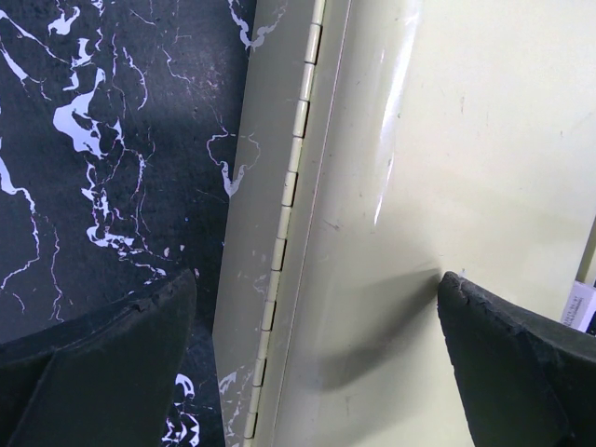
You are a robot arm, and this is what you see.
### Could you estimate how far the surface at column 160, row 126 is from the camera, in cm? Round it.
29 centimetres

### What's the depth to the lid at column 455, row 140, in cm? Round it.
13 centimetres

